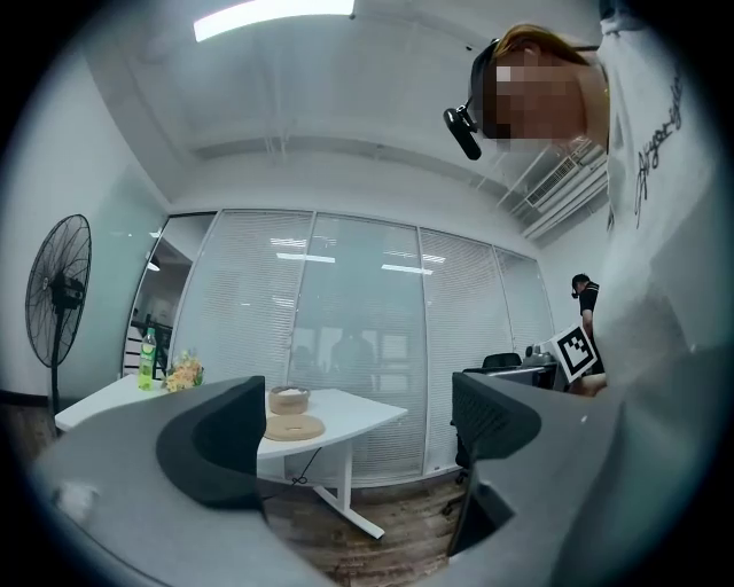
[INFO] pixel 284,169 camera distance (feet): 5.9
[INFO] pixel 385,451 camera distance (feet): 3.4
[INFO] pixel 473,192 camera distance (feet): 7.6
[INFO] pixel 397,337 camera distance (feet): 4.5
[INFO] pixel 404,133 camera distance (feet): 5.3
[INFO] pixel 432,283 camera distance (feet): 5.2
[INFO] direct distance pixel 397,337–pixel 432,283 (feet): 2.1
[INFO] pixel 380,406 depth from viewpoint (feet): 2.6
